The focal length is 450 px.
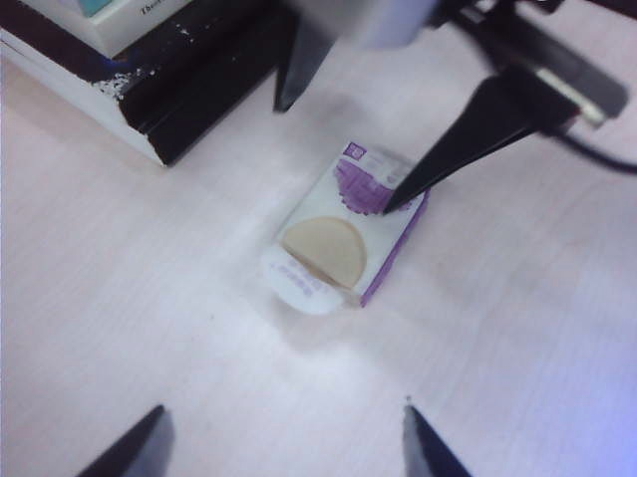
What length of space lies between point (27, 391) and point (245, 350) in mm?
104

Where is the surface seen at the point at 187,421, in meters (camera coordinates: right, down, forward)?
(-0.060, 0.084, 0.209)

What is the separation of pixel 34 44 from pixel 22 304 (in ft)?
0.461

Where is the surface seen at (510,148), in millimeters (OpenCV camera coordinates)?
(116, -54, 272)

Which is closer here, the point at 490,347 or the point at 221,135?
the point at 490,347

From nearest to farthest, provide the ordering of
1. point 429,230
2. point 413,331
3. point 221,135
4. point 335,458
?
point 335,458, point 413,331, point 429,230, point 221,135

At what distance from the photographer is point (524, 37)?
0.168m

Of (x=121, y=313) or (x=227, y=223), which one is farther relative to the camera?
(x=227, y=223)

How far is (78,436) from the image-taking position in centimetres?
20.8

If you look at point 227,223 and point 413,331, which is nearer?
point 413,331

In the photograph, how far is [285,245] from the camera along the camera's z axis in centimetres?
22.6

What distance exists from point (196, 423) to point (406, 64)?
25.2 centimetres

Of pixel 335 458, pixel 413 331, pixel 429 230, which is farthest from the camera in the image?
pixel 429 230

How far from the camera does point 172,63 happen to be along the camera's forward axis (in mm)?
249

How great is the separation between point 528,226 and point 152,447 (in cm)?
22.3

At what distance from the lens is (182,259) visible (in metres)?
0.246

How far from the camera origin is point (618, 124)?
0.277 metres

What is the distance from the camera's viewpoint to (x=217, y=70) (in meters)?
0.267

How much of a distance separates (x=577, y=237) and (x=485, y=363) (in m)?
0.090

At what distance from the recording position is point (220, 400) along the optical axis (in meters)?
0.213

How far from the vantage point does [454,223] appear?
25.0cm

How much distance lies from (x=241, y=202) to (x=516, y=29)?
160 millimetres

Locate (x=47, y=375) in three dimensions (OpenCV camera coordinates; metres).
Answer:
(-0.130, 0.066, 0.220)
